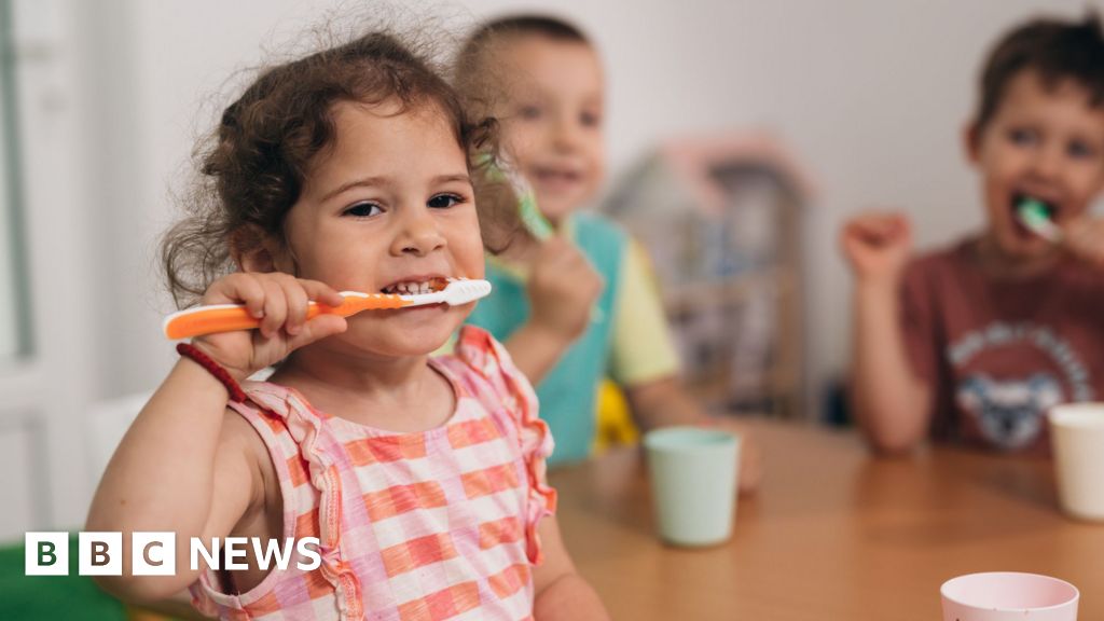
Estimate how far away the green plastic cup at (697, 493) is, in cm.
95.6
